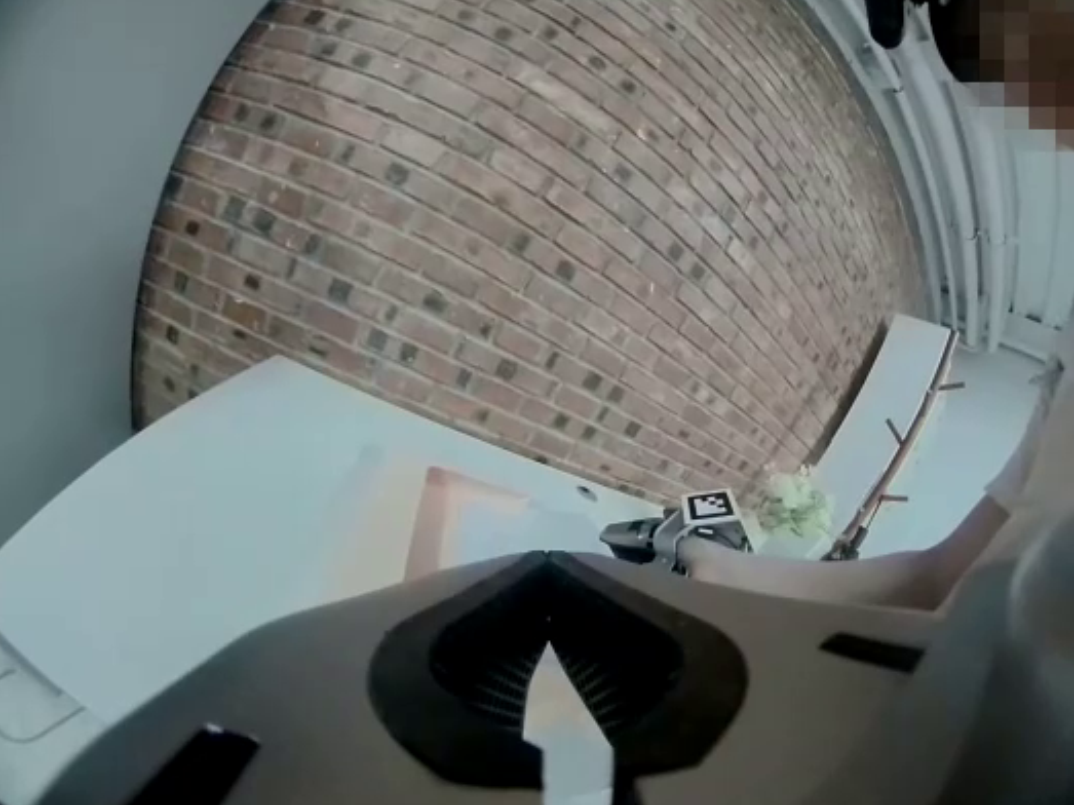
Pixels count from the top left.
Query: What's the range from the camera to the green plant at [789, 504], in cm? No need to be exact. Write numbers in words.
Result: Forty-seven centimetres
